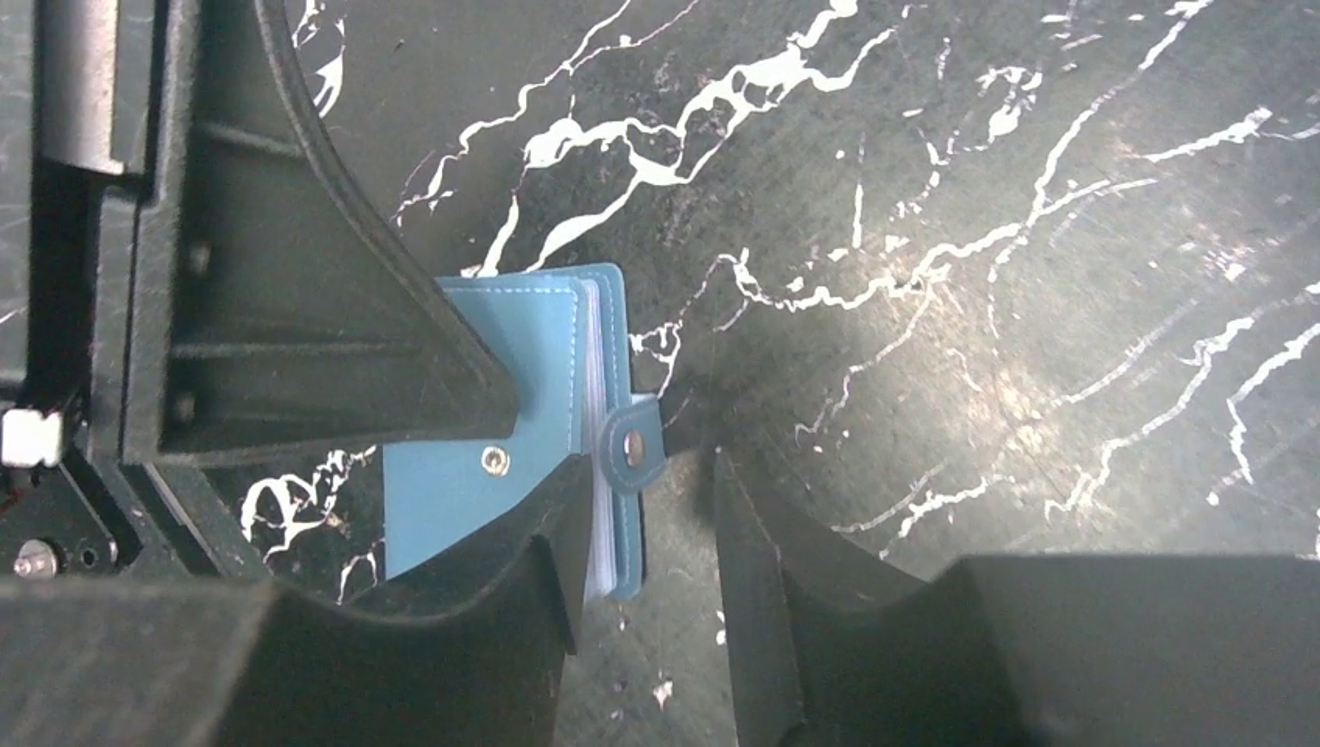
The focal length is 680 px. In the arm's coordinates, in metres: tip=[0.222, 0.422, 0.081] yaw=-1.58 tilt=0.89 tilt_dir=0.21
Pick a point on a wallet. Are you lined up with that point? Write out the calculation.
Wallet: at (547, 318)
Where the gripper would land, going straight down: (685, 435)
Offset right in the picture ~ -0.030 m
Offset up in the picture ~ 0.034 m
Picture right, in the arm's axes = (cos(yaw), sin(yaw)) = (cos(-1.58), sin(-1.58)) = (-0.009, -1.000)
Picture up, in the arm's axes = (-sin(yaw), cos(yaw)) = (1.000, -0.009)
Move = offset right * picture right + offset up * picture up = -0.030 * (-0.009, -1.000) + 0.034 * (1.000, -0.009) = (0.034, 0.030) m
Target = tip + move = (0.222, 0.422) + (0.034, 0.030) = (0.256, 0.452) m
Length of the move = sqrt(0.034**2 + 0.030**2) = 0.045 m
Lined up (within 0.02 m)? 0.045 >= 0.02, so no
